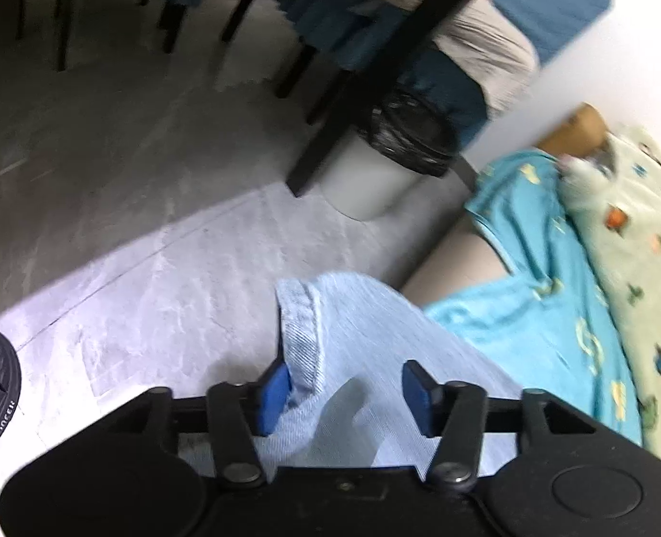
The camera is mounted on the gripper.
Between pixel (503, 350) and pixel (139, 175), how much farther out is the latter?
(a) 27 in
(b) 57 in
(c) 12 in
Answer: c
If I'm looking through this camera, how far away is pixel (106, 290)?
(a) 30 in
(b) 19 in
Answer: b
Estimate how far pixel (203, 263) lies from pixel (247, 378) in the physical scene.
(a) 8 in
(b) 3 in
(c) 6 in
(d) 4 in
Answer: a
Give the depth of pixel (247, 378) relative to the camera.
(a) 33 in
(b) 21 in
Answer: b
